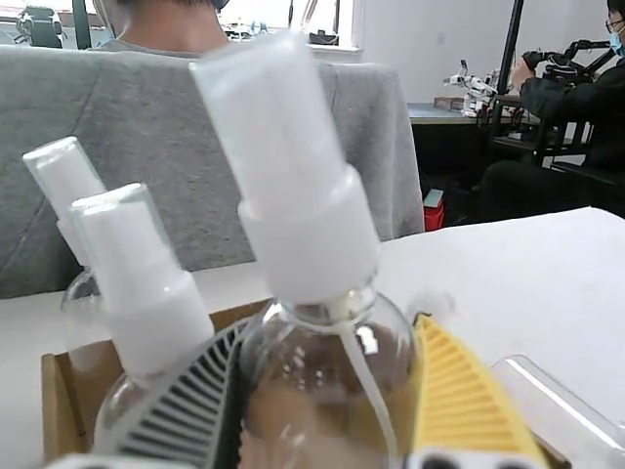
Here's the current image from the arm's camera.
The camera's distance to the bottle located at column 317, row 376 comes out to 91 millimeters.
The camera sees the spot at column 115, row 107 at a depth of 377 millimeters.
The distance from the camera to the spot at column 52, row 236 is 403 millimeters.
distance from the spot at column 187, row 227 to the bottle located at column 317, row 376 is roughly 375 millimeters
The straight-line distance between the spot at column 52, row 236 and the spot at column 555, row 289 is 468 millimeters.
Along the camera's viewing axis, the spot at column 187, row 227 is 441 millimeters out.
